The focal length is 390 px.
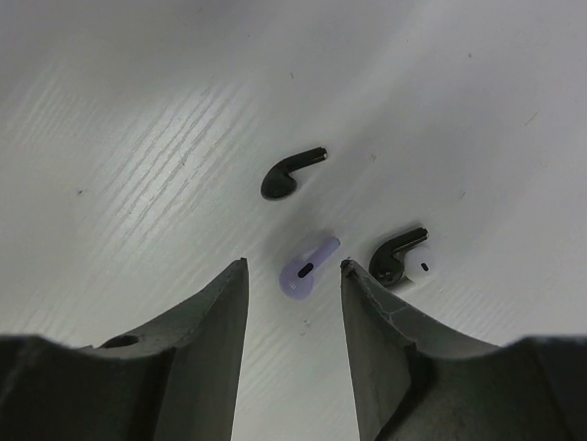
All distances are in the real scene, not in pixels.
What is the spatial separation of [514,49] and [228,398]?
0.561ft

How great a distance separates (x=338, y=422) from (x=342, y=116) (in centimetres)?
14.7

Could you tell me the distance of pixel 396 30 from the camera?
157 millimetres

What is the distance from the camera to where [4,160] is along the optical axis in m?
0.165

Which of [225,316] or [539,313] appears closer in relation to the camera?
[225,316]

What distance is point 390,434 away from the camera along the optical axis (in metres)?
0.074

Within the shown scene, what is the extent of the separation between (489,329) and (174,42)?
0.190m

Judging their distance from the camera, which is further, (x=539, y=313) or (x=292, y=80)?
(x=539, y=313)

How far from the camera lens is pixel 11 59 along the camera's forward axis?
15.7 centimetres

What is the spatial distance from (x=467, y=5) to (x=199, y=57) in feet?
0.363

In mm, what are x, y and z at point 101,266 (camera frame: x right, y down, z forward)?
(-86, 21, 174)

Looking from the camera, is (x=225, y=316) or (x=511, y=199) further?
(x=511, y=199)

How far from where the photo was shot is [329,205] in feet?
0.559

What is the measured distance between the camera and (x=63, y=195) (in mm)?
168

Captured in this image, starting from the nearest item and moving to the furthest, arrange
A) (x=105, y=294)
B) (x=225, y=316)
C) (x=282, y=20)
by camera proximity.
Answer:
1. (x=225, y=316)
2. (x=282, y=20)
3. (x=105, y=294)

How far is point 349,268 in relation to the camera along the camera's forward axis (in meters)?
0.133

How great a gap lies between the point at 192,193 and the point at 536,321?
0.172 metres

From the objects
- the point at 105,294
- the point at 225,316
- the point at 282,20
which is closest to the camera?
the point at 225,316

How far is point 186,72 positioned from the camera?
159mm

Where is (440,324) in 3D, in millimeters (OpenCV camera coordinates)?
(33, 23, 86)

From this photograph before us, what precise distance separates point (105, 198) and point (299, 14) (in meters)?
0.112

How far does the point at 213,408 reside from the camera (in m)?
0.084

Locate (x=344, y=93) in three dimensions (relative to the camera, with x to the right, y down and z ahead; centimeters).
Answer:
(2.1, -5.3, 16.2)
